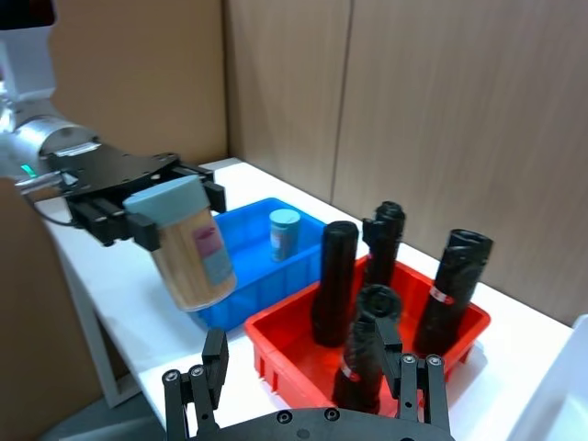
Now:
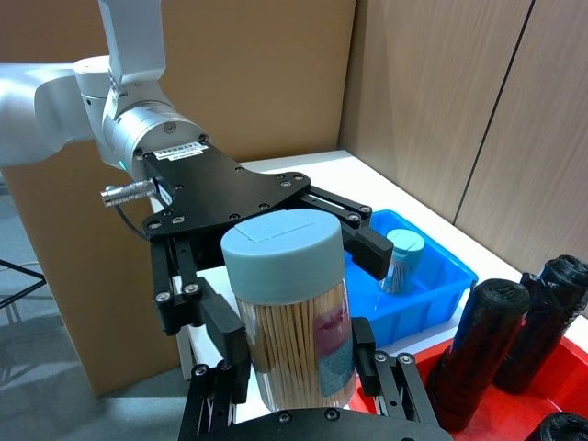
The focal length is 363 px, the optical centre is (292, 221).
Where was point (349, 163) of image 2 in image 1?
[240, 167]
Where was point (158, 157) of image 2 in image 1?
[59, 155]
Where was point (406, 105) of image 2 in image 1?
[278, 111]
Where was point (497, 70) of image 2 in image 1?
[337, 76]
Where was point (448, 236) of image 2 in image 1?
[327, 214]
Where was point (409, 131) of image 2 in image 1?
[284, 133]
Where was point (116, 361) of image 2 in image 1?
[27, 406]
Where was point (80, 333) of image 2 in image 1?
out of view
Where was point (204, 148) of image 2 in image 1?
[97, 145]
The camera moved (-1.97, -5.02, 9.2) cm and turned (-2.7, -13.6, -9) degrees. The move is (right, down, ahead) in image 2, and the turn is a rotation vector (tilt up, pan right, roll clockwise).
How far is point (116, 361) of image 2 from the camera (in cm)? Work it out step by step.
Same point in image 1: (27, 406)
Lens distortion: small
With the camera's turn undone = (27, 406) rotated by (2.7, 13.6, 9) degrees = (125, 332)
Disparity in y = 332 - 361 = -29 px
Pixels from centre = 332 - 221 = 111 px
Depth = (focal length × move down - pixels from centre × move ahead) / disparity = (363 × (-5.02) - 111 × 9.2) / (-29) = (-1822.26 - 1021.2) / (-29) = -2843.46 / (-29) = 98.1 cm
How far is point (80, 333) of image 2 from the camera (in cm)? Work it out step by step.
Same point in image 1: out of view, so can't triangulate
Depth by eye ≈ 86.5 cm
